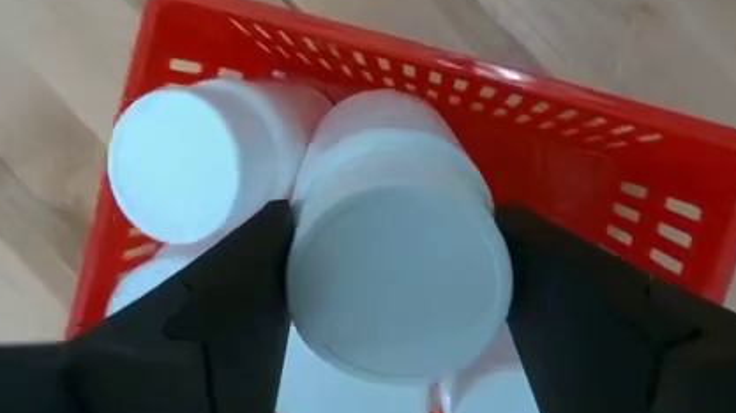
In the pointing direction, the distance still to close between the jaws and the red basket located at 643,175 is 5.5 cm.
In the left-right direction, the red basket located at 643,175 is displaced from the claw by 7.7 cm right.
